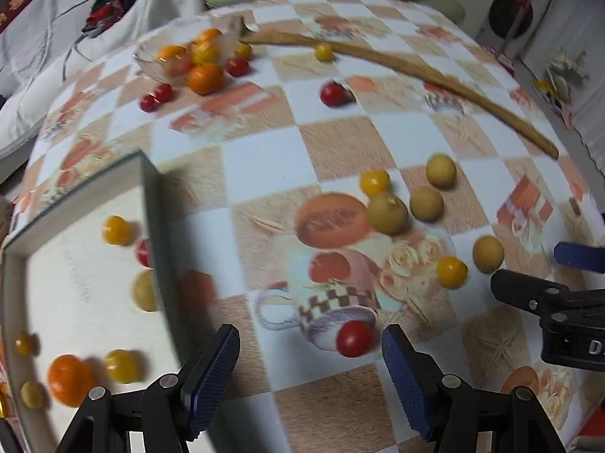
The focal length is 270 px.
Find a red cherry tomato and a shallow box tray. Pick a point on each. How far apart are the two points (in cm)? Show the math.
Red cherry tomato: at (354, 339), depth: about 14.0 cm
Shallow box tray: at (149, 207), depth: about 14.9 cm
Difference in the image plane: about 15.2 cm
Depth difference = 14.9 - 14.0 = 0.9 cm
Straight-line distance = sqrt(difference in the image plane^2 + depth difference^2) = sqrt(15.2^2 + 0.9^2) = 15.2 cm
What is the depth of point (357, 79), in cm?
22.8
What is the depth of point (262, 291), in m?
0.164
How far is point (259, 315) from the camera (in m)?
0.159
